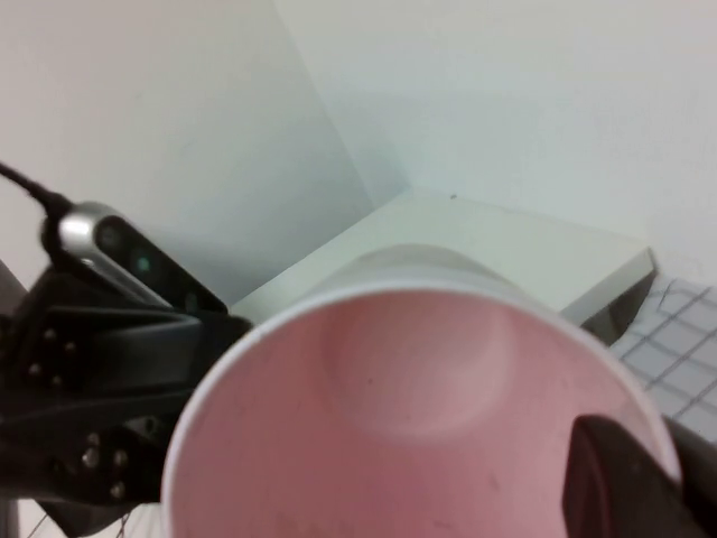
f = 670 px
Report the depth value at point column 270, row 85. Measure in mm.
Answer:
1225 millimeters.
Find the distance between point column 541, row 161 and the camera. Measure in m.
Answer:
0.866 meters.
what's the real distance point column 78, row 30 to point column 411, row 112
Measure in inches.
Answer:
20.9 inches.
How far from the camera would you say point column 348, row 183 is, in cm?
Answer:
134.1 centimeters.
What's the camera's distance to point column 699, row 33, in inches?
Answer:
22.4 inches.
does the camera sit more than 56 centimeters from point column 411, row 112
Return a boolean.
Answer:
True
